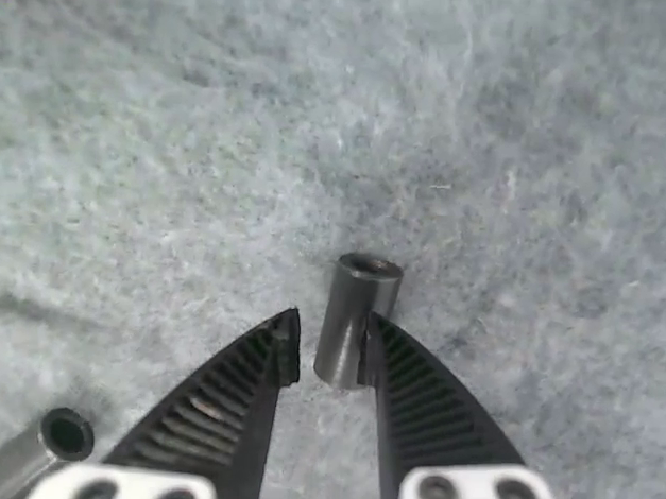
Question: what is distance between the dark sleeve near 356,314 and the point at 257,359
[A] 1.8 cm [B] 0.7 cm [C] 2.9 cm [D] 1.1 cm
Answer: C

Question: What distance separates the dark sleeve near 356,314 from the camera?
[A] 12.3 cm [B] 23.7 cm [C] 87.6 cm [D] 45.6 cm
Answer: A

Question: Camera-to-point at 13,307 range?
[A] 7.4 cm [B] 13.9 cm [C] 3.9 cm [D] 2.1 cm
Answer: B

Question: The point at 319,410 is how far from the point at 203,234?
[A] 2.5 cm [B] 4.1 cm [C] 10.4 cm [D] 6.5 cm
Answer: D

